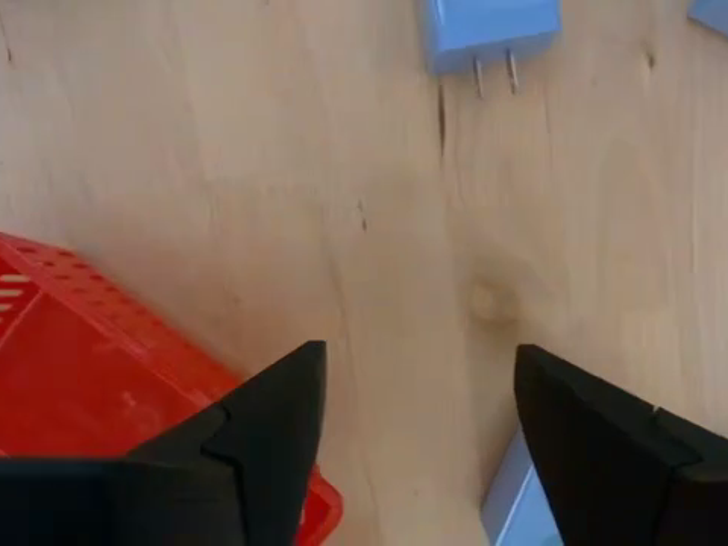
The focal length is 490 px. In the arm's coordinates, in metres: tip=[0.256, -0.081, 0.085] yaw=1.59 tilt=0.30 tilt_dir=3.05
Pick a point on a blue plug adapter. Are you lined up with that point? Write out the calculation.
Blue plug adapter: pixel (481, 31)
Where the gripper would land: (390, 311)
Error right in the picture ≈ 0.030 m
Error up in the picture ≈ 0.100 m
Picture right, in the arm's axes = (cos(yaw), sin(yaw)) = (cos(1.59), sin(1.59)) = (-0.019, 1.000)
Picture up, in the arm's axes = (-sin(yaw), cos(yaw)) = (-1.000, -0.019)
Move = error right × picture right + error up × picture up = 0.030 × (-0.019, 1.000) + 0.100 × (-1.000, -0.019) = (-0.101, 0.028) m
Goal = tip + move = (0.256, -0.081) + (-0.101, 0.028) = (0.155, -0.053) m
Distance to move = √((-0.101)² + 0.028²) = 0.105 m
Lined up (within 0.02 m)? 0.105 ≥ 0.02, so no
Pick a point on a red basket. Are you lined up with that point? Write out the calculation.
Red basket: pixel (37, 369)
Where the gripper would land: (390, 311)
Error right in the picture ≈ -0.146 m
Error up in the picture ≈ -0.022 m
Picture right, in the arm's axes = (cos(yaw), sin(yaw)) = (cos(1.59), sin(1.59)) = (-0.019, 1.000)
Picture up, in the arm's axes = (-sin(yaw), cos(yaw)) = (-1.000, -0.019)
Move = error right × picture right + error up × picture up = -0.146 × (-0.019, 1.000) + (-0.022) × (-1.000, -0.019) = (0.025, -0.146) m
Goal = tip + move = (0.256, -0.081) + (0.025, -0.146) = (0.281, -0.227) m
Distance to move = √(0.025² + (-0.146)²) = 0.148 m
Lined up (within 0.02 m)? 0.148 ≥ 0.02, so no
